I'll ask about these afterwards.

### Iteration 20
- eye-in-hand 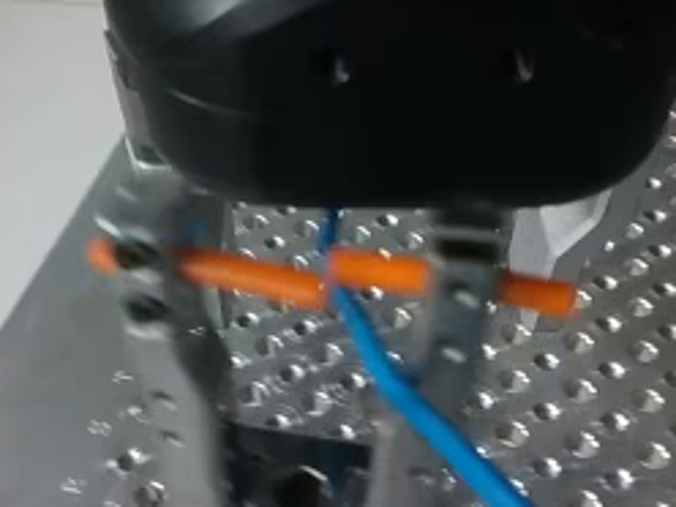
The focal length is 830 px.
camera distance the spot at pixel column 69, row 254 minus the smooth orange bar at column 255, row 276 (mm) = 236
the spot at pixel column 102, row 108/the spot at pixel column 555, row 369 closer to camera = spot at pixel column 555, row 369

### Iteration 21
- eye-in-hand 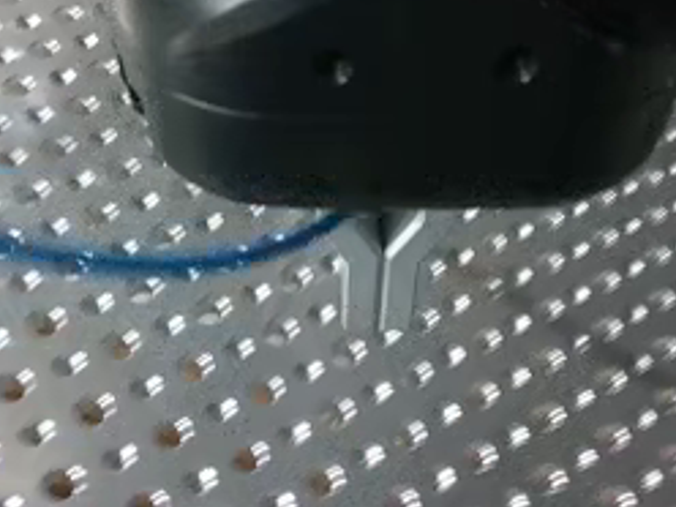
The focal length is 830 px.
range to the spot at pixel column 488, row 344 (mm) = 250

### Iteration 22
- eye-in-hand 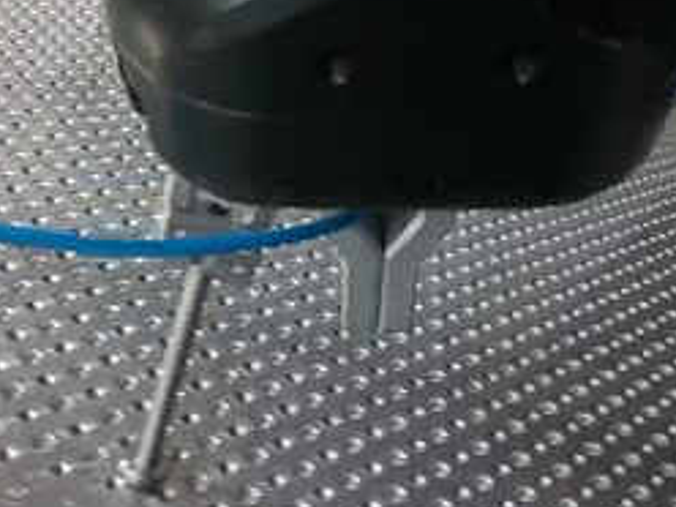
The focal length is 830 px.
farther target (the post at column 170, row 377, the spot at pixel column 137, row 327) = spot at pixel column 137, row 327
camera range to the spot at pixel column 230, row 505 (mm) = 314

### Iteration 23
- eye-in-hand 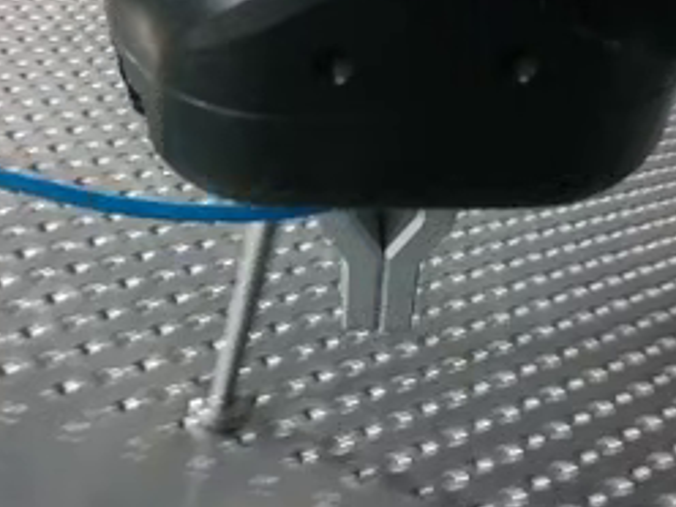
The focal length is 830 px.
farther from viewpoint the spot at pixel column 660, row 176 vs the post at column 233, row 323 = spot at pixel column 660, row 176
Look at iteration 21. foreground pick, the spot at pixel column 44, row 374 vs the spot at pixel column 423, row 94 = spot at pixel column 423, row 94

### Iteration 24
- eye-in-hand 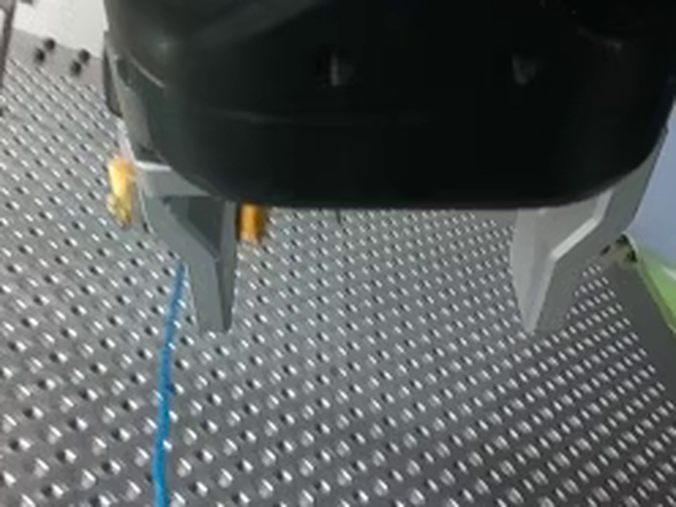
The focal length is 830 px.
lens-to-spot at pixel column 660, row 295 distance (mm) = 762
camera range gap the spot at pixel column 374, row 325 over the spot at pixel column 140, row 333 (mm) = 94
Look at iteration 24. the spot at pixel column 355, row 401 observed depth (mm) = 467
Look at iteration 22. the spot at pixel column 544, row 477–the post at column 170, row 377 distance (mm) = 189

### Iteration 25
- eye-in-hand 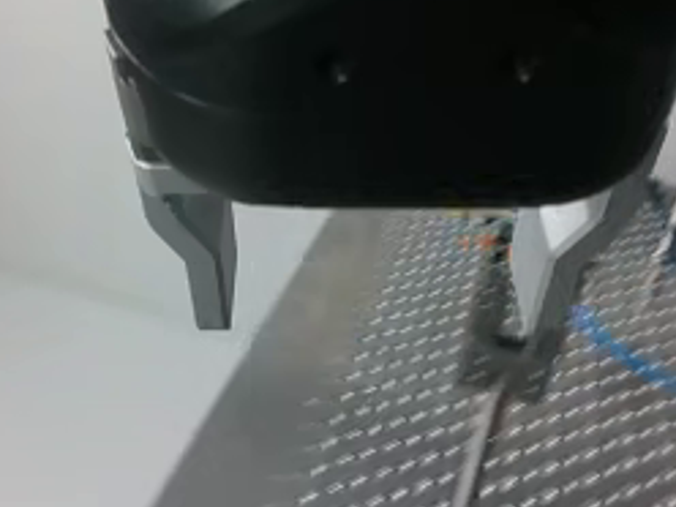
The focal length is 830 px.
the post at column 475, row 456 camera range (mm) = 334
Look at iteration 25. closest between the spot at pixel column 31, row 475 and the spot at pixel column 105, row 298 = spot at pixel column 31, row 475
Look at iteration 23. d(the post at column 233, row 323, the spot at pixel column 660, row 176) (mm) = 392
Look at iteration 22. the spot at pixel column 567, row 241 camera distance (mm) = 570
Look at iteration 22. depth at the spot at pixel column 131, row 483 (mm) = 307
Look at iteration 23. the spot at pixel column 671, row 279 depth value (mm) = 436
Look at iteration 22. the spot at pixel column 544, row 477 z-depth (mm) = 380
